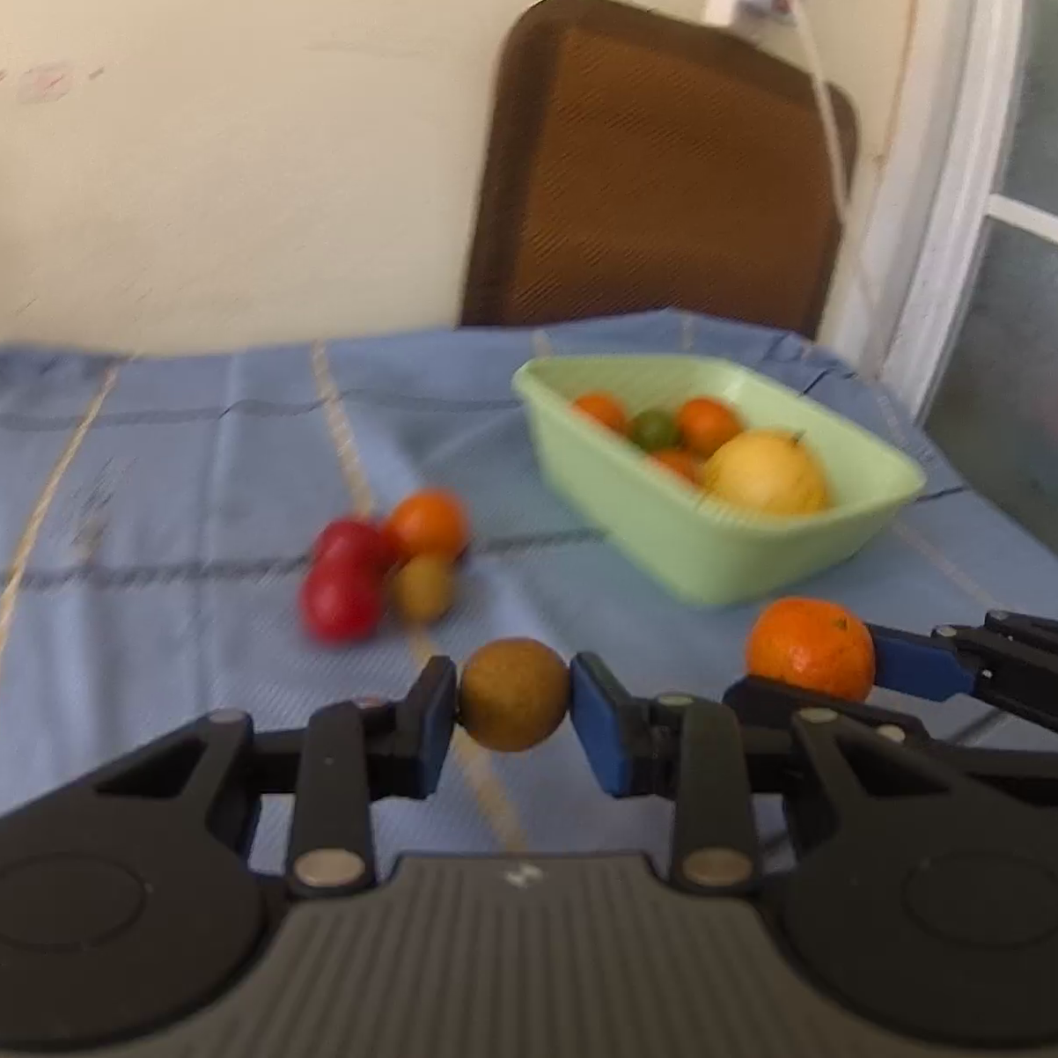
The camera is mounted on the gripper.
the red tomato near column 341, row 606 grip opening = 3 centimeters
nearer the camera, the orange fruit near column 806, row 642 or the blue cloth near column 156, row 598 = the orange fruit
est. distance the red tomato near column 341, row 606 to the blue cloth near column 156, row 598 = 8 centimeters
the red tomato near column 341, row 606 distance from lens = 21 centimeters
